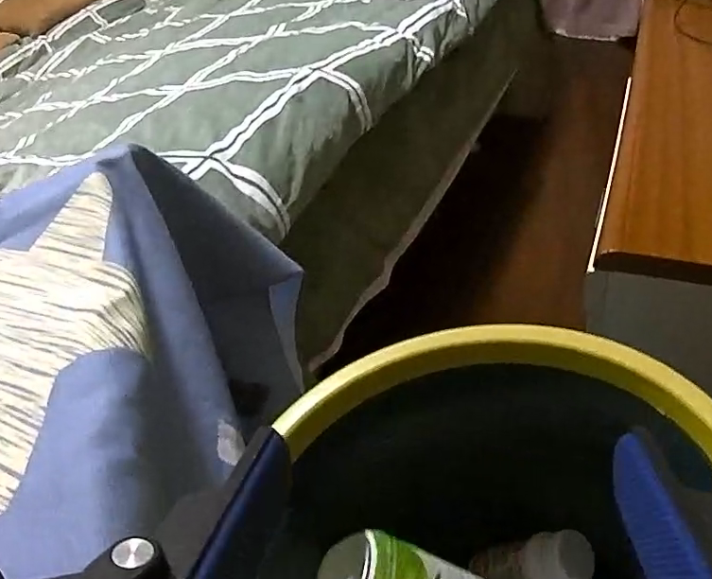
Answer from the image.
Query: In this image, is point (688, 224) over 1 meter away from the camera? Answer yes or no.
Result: No.
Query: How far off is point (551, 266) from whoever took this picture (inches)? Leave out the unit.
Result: 55.8
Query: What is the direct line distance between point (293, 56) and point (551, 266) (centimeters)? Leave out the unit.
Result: 81.9
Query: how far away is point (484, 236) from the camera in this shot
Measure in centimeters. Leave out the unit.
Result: 155.9
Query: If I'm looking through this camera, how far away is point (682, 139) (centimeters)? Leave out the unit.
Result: 61.0
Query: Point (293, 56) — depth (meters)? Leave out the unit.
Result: 1.057
